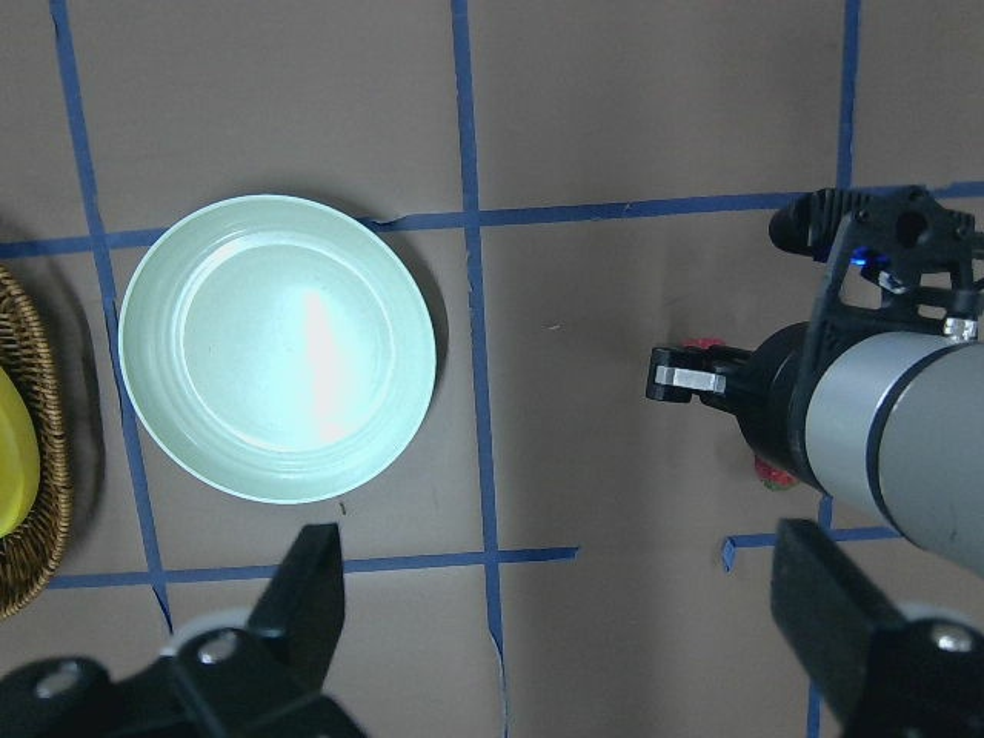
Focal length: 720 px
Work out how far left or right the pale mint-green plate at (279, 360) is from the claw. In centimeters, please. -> left 16.6
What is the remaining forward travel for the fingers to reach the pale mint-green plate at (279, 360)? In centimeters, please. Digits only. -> 31.1
